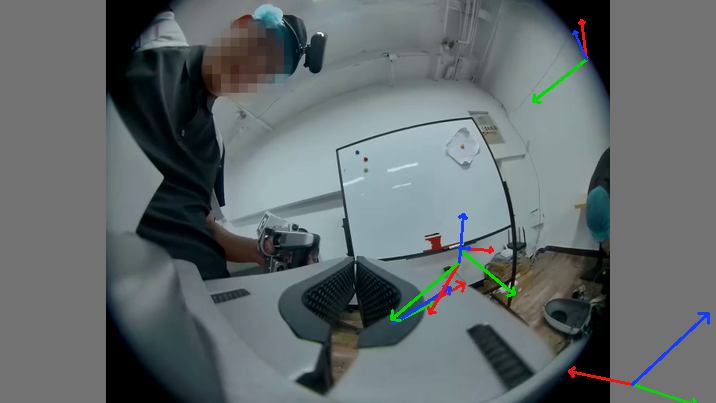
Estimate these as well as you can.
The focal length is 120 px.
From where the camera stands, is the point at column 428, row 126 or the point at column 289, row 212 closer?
The point at column 428, row 126
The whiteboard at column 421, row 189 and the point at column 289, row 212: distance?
1.605m
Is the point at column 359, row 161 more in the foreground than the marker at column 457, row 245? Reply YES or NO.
NO
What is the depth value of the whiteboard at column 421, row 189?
0.714m
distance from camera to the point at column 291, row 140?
1.661m
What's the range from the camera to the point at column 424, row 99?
1.206m
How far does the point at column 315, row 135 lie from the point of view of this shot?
1.538m
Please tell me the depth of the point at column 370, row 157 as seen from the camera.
0.846m
